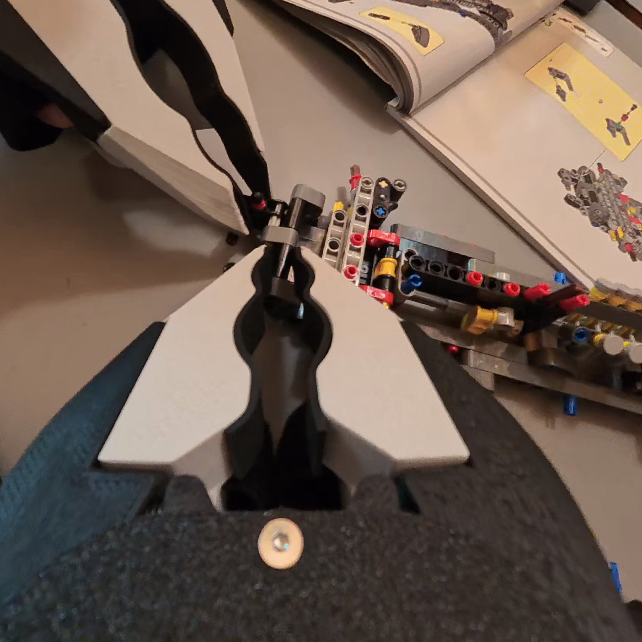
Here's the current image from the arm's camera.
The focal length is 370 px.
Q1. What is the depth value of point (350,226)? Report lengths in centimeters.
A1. 15.7 centimeters

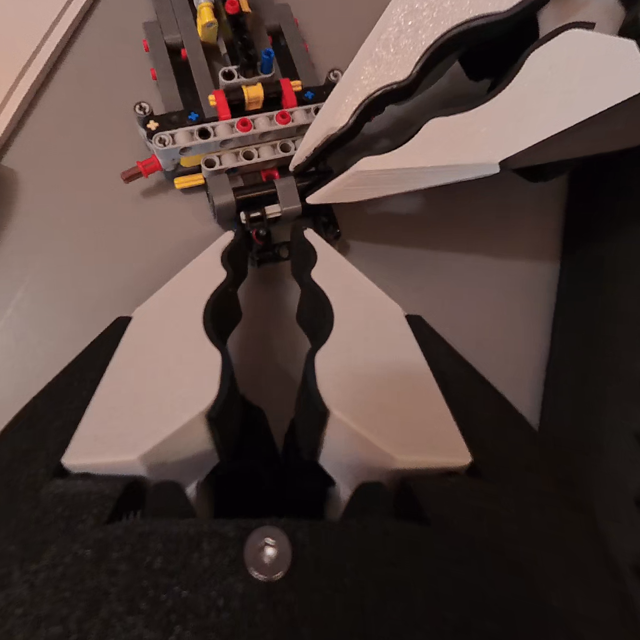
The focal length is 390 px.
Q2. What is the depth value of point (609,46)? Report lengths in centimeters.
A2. 11.0 centimeters

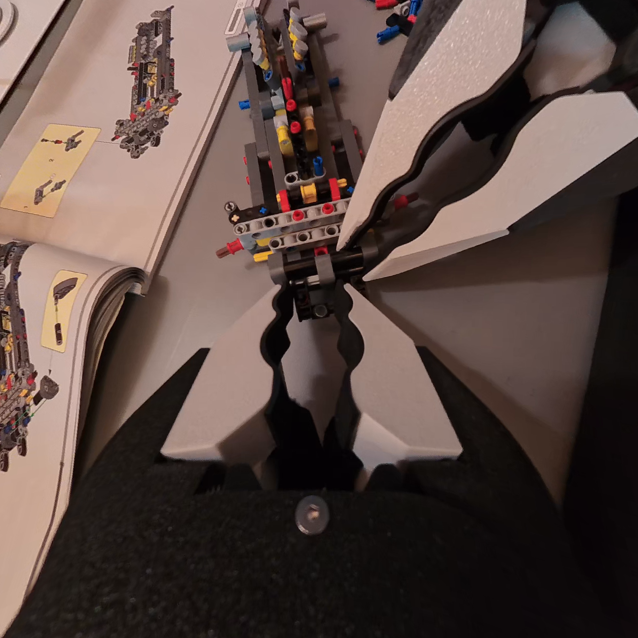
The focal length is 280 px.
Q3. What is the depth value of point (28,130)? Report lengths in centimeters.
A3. 24.0 centimeters

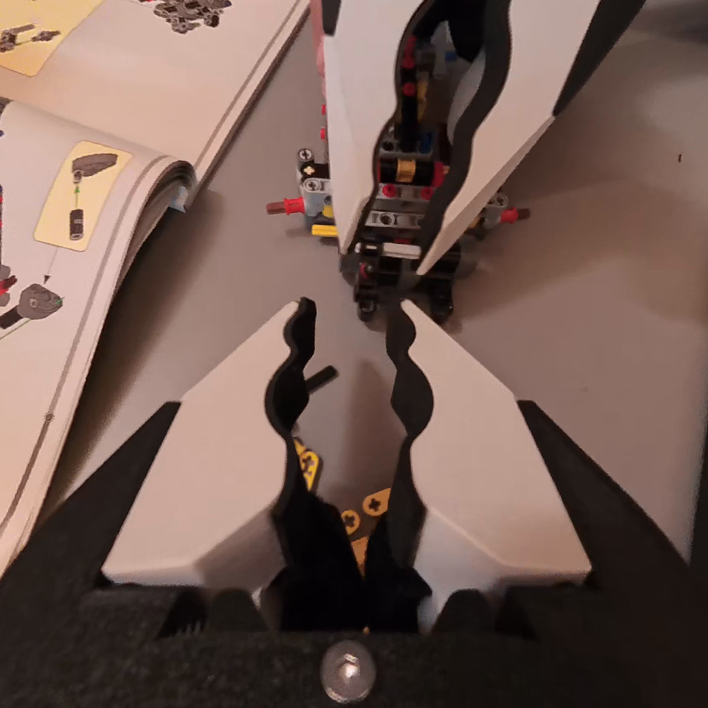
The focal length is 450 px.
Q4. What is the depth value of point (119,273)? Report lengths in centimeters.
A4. 16.8 centimeters

